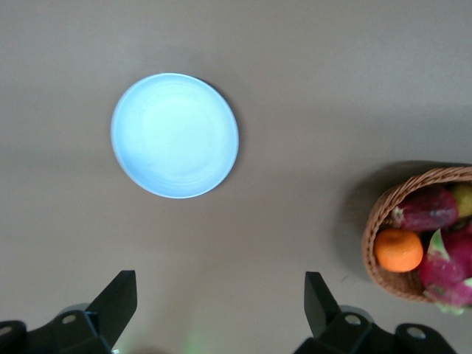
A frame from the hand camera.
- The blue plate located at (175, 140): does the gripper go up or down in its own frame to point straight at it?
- The gripper should go up.
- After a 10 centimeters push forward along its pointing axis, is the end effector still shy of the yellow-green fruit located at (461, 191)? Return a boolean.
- True
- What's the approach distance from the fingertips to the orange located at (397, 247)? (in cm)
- Approx. 27 centimeters.
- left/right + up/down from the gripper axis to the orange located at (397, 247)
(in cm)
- Shift 26 centimeters right and 7 centimeters down.
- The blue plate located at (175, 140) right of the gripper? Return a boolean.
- False
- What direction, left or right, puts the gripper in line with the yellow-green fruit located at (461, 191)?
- Right, as far as I can tell.
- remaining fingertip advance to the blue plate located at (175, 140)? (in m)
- 0.32 meters forward.
